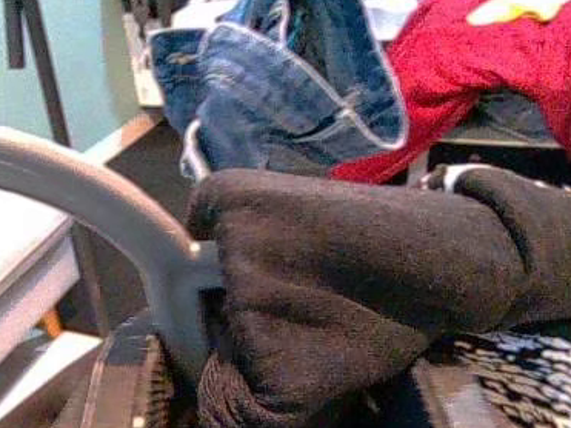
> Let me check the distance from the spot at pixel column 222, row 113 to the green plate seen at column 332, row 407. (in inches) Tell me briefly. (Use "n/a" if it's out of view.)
n/a
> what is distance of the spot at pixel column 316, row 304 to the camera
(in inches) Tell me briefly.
Somewhere near 3.0 inches.
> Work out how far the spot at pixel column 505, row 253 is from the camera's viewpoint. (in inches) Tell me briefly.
About 3.5 inches.
